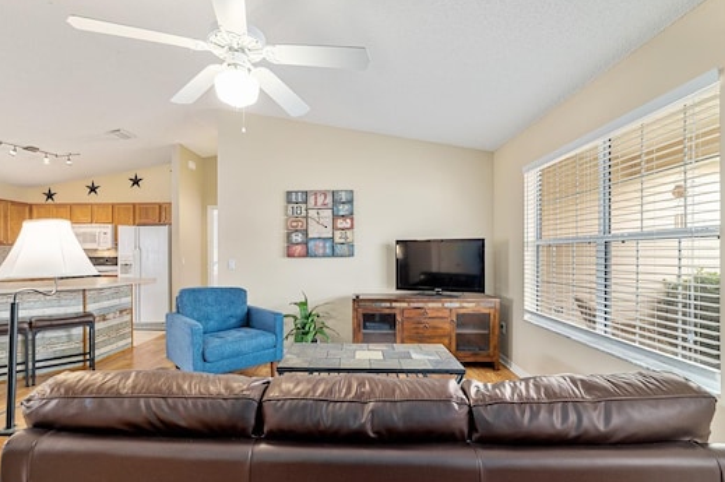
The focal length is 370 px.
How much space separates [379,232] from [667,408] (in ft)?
11.7

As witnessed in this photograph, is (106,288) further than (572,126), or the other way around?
(106,288)

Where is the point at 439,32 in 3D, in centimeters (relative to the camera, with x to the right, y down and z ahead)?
(46, -125, 229)

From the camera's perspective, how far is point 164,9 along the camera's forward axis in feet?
7.80

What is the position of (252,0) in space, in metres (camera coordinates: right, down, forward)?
(-0.68, -1.45, 2.28)

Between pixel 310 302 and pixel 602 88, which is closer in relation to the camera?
pixel 602 88

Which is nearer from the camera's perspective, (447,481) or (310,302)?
(447,481)

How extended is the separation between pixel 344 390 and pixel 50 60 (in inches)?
142

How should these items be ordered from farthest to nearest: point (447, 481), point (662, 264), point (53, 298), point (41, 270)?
point (53, 298), point (662, 264), point (41, 270), point (447, 481)

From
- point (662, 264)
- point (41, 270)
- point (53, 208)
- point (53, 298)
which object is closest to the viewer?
point (41, 270)

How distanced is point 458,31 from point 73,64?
3029mm

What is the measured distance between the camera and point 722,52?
5.54ft

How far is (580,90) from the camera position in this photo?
272 centimetres

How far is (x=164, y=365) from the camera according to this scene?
12.7 ft

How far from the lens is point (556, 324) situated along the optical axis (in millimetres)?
3030

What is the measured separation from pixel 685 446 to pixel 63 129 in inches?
225

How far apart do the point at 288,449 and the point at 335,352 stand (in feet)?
6.17

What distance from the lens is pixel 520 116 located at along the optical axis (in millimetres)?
3305

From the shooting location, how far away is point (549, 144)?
314 cm

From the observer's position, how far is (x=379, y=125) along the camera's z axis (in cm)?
411

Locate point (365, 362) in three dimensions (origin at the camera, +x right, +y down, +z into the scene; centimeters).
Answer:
(2, 82, 244)

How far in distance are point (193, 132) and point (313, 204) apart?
2051 mm

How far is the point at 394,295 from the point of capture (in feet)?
13.5
